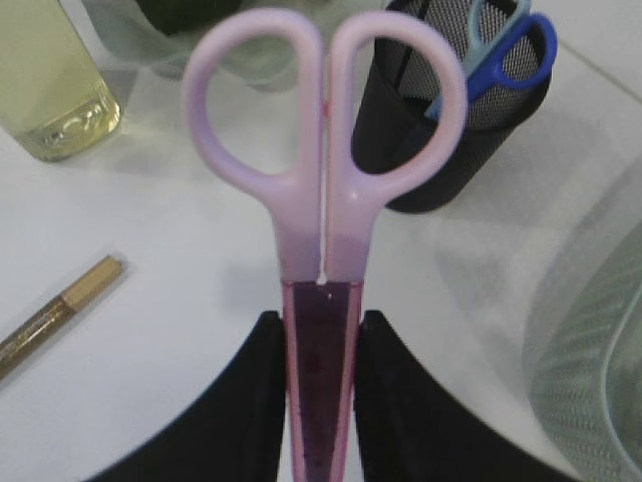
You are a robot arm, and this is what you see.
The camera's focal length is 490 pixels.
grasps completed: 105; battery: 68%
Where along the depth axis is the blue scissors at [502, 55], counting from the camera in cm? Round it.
The camera is 22 cm from the blue scissors at [502, 55].

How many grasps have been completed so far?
105 grasps have been completed.

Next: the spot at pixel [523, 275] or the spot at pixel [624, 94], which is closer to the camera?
Should be the spot at pixel [523, 275].

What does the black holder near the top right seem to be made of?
Metal mesh

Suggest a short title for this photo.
Pink scissors above a white table

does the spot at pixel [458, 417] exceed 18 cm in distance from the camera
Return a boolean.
False

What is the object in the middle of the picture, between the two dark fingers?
It is a pair of pink scissors.

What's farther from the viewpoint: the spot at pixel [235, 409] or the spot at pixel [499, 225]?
It would be the spot at pixel [499, 225].

